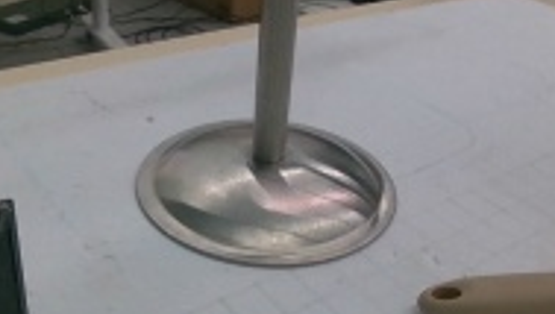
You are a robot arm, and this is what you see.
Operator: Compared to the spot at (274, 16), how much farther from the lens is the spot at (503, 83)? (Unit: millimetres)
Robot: 212
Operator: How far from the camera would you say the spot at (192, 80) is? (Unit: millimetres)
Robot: 490
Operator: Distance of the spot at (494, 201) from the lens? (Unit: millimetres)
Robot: 378
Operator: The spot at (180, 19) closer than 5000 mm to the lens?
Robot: yes
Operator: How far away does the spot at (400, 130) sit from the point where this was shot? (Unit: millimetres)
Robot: 446
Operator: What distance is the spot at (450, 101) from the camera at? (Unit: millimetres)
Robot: 493
